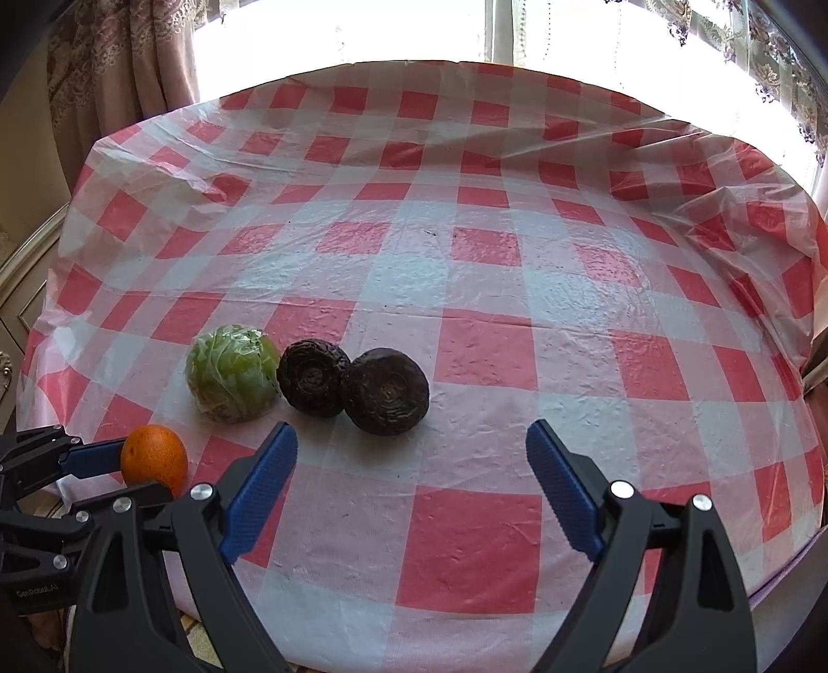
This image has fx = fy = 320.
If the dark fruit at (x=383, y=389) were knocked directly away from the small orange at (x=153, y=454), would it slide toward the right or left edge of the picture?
right
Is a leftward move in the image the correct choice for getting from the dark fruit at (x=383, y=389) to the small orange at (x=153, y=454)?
yes
